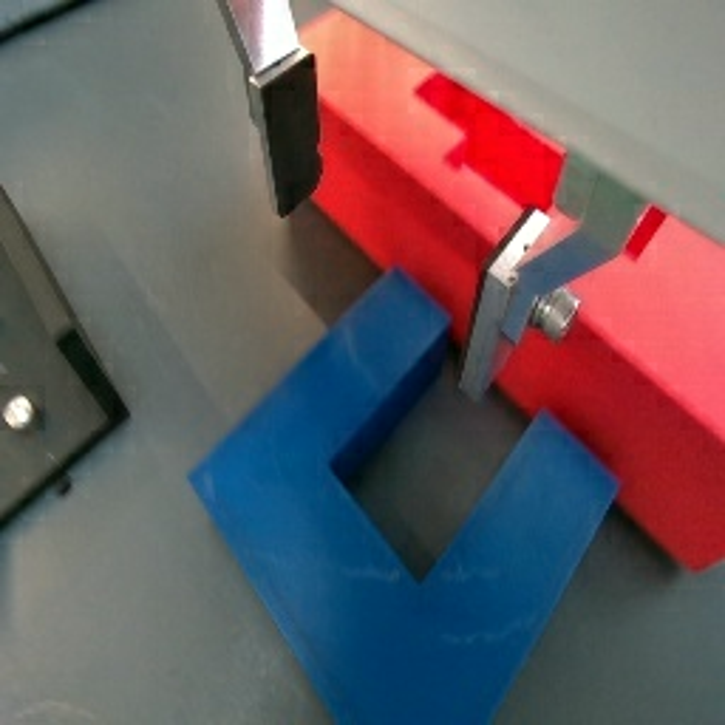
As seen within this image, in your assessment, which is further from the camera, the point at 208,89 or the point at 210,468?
the point at 208,89

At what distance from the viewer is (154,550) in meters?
0.162

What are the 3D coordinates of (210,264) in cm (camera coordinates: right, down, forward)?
(-7.2, -3.6, 22.0)

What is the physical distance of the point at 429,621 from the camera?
12.4cm

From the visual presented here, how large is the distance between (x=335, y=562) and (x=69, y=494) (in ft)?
0.370

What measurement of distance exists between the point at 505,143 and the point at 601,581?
14.7 cm

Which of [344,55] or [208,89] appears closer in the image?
[344,55]

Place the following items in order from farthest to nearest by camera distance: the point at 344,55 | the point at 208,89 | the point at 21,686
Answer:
the point at 208,89, the point at 344,55, the point at 21,686

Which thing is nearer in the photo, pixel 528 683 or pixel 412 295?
pixel 528 683

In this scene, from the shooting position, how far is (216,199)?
0.240m

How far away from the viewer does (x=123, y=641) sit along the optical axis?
0.488 ft

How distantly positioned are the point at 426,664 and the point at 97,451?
141 mm

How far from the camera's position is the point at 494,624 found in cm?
12.4

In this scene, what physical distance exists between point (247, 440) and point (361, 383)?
0.042 meters

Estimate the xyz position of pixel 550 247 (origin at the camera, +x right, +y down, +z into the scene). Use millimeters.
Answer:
(45, -20, 100)

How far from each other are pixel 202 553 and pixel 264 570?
0.044 m

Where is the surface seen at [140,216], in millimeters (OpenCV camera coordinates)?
(-115, -58, 235)

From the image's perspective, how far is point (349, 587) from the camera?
128 mm

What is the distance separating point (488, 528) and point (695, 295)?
0.292ft

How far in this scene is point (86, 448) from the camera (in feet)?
0.576

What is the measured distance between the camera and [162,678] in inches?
5.68

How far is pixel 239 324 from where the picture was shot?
0.673ft

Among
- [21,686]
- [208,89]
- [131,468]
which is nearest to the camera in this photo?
[21,686]
